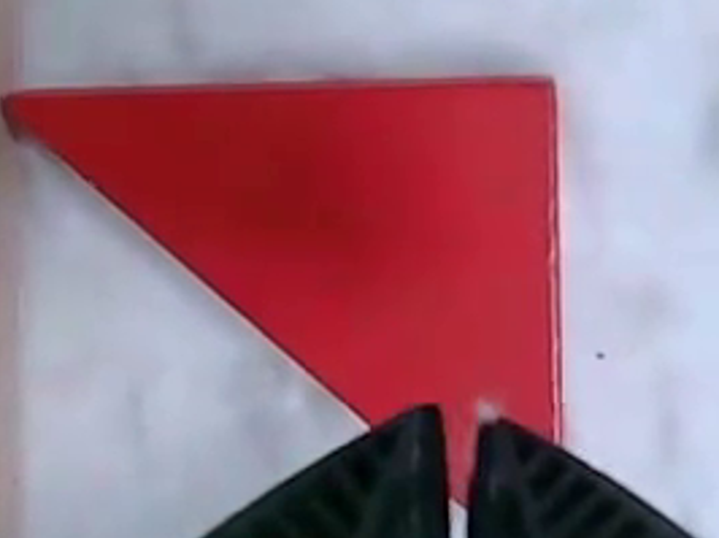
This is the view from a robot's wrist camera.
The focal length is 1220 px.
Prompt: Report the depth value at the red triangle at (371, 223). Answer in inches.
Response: Roughly 6.1 in.

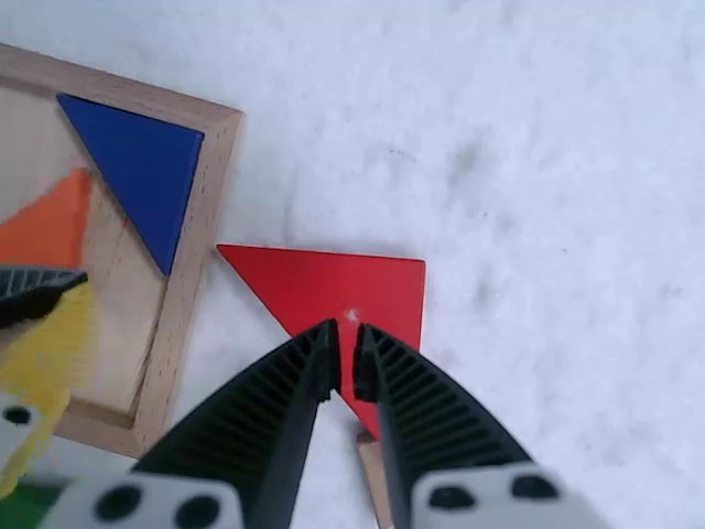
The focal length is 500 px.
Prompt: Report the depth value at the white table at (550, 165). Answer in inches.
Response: Roughly 6.6 in.

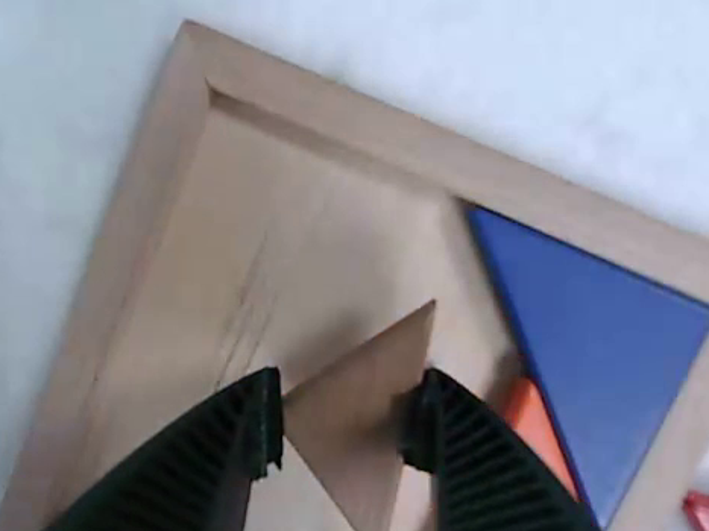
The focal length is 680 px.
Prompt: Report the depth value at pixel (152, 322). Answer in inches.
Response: Roughly 5.6 in.

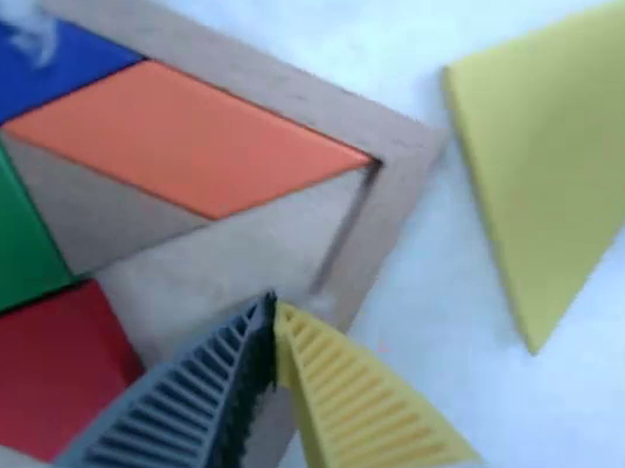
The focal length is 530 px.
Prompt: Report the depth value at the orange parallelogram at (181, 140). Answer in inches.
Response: Roughly 4.5 in.

